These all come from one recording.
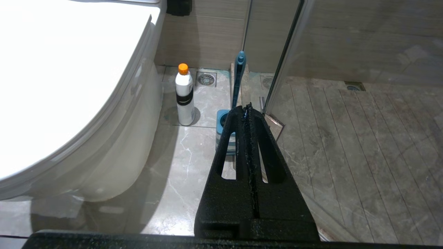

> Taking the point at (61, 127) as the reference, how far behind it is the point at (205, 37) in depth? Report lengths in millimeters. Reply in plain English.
The difference in camera distance, the point at (205, 37) minus the point at (61, 127), is 550 mm.
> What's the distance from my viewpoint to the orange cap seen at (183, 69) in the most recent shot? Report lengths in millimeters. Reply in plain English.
The z-distance from the camera to the orange cap seen at (183, 69) in the most recent shot is 679 mm.
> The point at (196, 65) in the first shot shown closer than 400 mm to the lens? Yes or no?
No.
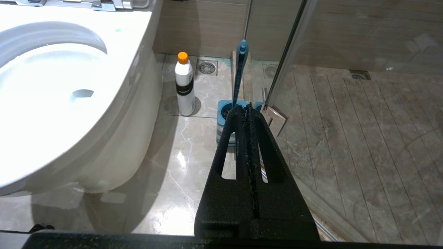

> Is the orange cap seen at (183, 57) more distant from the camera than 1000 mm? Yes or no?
No.
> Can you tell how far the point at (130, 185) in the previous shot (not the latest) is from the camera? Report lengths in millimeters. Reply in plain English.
Seen from the camera, the point at (130, 185) in the previous shot (not the latest) lies at a depth of 710 mm.
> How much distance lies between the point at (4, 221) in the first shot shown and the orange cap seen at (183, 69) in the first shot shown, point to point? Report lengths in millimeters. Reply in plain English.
Taking depth into account, the point at (4, 221) in the first shot shown and the orange cap seen at (183, 69) in the first shot shown are 688 mm apart.
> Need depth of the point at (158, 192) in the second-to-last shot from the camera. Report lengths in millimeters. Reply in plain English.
From the look of it, the point at (158, 192) in the second-to-last shot is 702 mm from the camera.
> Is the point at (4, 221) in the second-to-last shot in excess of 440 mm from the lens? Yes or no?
Yes.
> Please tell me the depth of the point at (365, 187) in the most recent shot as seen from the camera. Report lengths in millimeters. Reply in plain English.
The point at (365, 187) in the most recent shot is at a depth of 687 mm.
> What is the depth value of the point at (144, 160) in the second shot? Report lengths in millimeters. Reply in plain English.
The camera depth at the point at (144, 160) in the second shot is 745 mm.
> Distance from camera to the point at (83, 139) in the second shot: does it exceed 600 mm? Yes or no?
No.
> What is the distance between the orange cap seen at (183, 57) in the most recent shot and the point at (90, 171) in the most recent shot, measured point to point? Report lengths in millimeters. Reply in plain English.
distance from the orange cap seen at (183, 57) in the most recent shot to the point at (90, 171) in the most recent shot is roughly 388 mm
